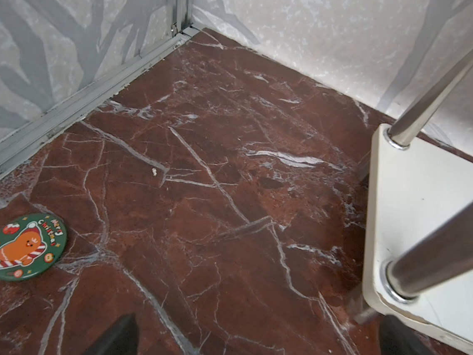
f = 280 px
The approach-axis offset between the TCP and the round green badge at (26, 246) is 4.0 in.
Relative to the jaws, the side-to-side position of the round green badge at (26, 246) is 6.7 in to the left.
